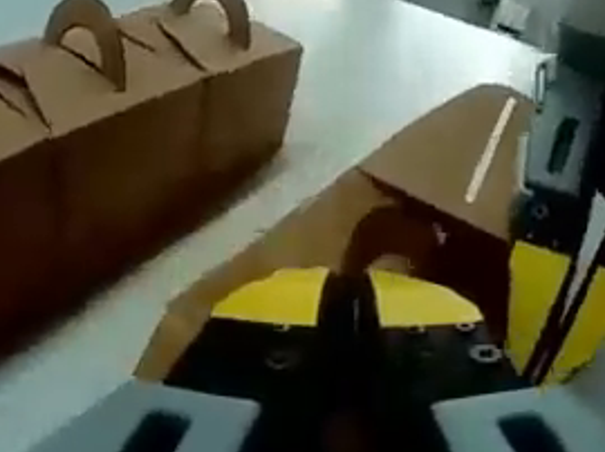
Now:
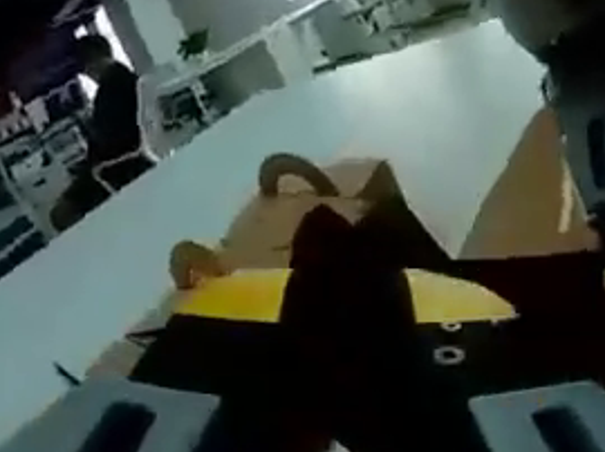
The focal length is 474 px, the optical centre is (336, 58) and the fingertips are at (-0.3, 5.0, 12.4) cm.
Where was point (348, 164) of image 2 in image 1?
[265, 29]
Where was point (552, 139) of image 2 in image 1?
[480, 118]
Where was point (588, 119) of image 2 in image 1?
[566, 114]
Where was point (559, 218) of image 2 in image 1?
[467, 189]
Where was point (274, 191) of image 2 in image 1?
[185, 9]
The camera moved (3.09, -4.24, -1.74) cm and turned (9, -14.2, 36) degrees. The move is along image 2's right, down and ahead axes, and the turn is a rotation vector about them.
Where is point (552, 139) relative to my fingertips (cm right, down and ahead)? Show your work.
Same point in image 1: (480, 118)
Lens distortion: too large to triangulate
Depth by eye ≈ 20.8 cm
Right of the camera ≈ 10.3 cm
Down from the camera ≈ 3.9 cm
Offset = (right, down, depth) − fingertips = (10.3, 3.9, 20.8) − (-0.3, 5.0, 12.4) = (10.6, -1.1, 8.4) cm
Would the fingertips close on that exact spot? no
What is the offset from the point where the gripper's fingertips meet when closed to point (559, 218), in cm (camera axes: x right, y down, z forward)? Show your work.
Same point in image 1: (467, 189)
Lens distortion: too large to triangulate
Depth by eye ≈ 17.5 cm
Right of the camera ≈ 9.3 cm
Down from the camera ≈ 6.7 cm
Offset = (right, down, depth) − fingertips = (9.3, 6.7, 17.5) − (-0.3, 5.0, 12.4) = (9.6, 1.7, 5.1) cm
Would the fingertips close on that exact spot? no
